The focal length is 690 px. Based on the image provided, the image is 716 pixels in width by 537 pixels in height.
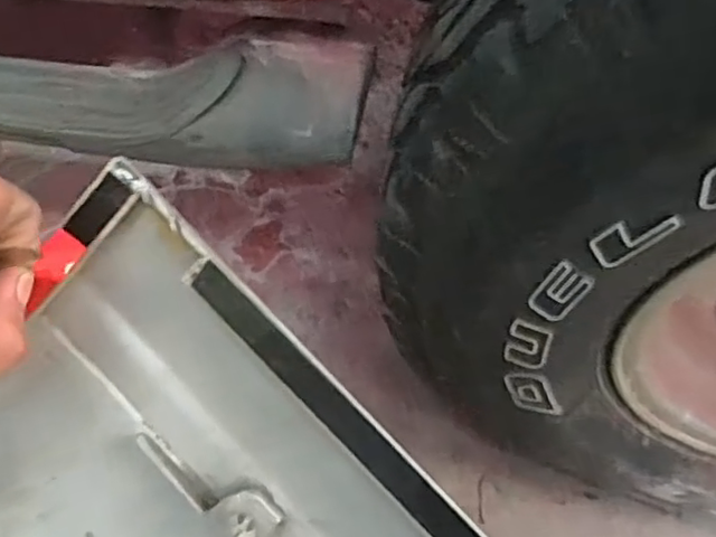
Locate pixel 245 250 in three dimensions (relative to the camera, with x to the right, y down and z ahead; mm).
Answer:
(-164, -25, 975)

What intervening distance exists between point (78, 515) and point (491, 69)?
309mm

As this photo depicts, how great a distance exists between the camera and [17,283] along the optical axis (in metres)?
0.213

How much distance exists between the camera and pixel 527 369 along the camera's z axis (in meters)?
0.571

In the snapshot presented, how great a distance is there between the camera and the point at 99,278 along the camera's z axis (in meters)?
0.259

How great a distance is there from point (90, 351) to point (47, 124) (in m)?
0.342

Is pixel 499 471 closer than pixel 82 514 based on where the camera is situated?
No

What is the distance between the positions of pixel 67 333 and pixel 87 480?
0.200 ft

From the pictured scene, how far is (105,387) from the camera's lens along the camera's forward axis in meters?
0.261

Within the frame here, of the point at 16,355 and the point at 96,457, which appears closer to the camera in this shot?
the point at 16,355

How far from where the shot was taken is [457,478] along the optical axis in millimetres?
796

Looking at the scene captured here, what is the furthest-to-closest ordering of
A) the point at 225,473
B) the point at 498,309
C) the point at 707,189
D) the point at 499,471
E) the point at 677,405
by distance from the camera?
the point at 499,471 > the point at 677,405 > the point at 498,309 > the point at 707,189 > the point at 225,473

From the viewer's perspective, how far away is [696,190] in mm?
394

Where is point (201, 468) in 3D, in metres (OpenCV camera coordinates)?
(-0.062, 0.079, 0.260)

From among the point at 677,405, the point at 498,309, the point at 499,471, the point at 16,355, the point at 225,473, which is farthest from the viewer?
the point at 499,471

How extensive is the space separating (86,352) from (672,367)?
52.2 centimetres

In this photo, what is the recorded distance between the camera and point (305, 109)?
531 mm

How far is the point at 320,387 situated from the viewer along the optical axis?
24.2cm

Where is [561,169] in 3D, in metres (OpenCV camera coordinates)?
(0.106, -0.052, 0.408)

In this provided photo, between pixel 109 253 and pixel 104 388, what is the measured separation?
2.15 inches

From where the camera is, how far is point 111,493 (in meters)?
0.261

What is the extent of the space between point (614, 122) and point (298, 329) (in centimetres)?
53.2

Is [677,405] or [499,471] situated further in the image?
[499,471]
